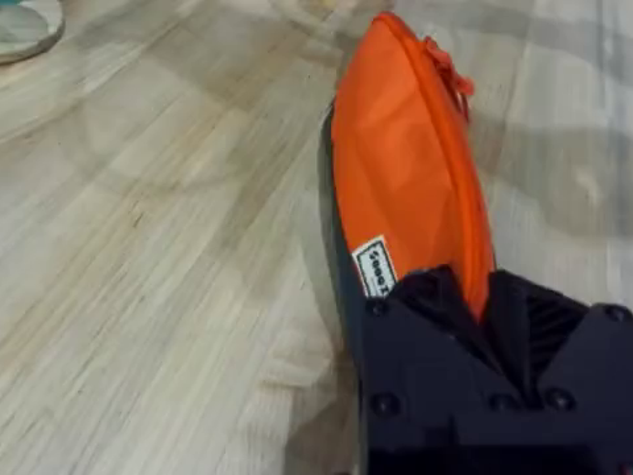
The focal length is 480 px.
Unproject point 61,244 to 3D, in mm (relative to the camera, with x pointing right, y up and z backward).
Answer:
(-130, -4, -256)

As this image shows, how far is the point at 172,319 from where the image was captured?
0.796 ft

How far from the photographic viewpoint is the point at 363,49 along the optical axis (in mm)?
284

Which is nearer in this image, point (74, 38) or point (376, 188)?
point (376, 188)

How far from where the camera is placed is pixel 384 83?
25.0 cm

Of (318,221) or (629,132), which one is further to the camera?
(629,132)

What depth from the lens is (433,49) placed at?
0.838ft

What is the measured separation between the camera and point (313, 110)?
35.6 cm

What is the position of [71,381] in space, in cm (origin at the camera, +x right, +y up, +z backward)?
(-10.7, -6.3, -21.8)

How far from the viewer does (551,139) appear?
0.397 meters

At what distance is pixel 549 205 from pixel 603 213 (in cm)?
4.7

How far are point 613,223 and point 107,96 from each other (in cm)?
37.1

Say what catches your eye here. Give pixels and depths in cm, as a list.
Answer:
- orange fabric [406, 157]: 22.6 cm

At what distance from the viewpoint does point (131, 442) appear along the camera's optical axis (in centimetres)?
20.8

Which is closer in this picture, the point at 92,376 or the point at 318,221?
the point at 92,376

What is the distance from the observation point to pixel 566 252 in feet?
1.060

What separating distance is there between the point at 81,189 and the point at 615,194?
1.256ft

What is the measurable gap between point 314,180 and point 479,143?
0.148 metres
